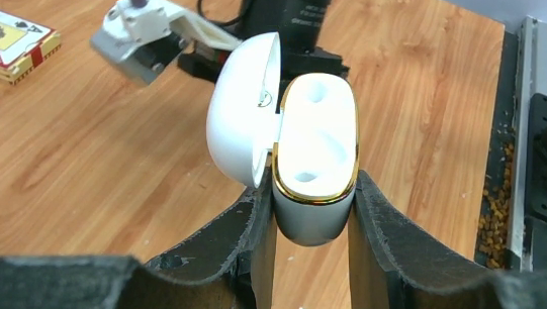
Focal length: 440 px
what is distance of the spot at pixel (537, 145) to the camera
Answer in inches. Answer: Approximately 18.2 in.
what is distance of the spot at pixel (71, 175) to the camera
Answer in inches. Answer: Approximately 14.7 in.
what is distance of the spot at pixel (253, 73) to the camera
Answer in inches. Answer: Approximately 4.3 in.
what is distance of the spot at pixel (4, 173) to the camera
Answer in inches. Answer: Approximately 14.4 in.
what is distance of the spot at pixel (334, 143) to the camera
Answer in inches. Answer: Approximately 4.6 in.
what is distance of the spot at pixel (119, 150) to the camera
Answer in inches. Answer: Approximately 15.5 in.
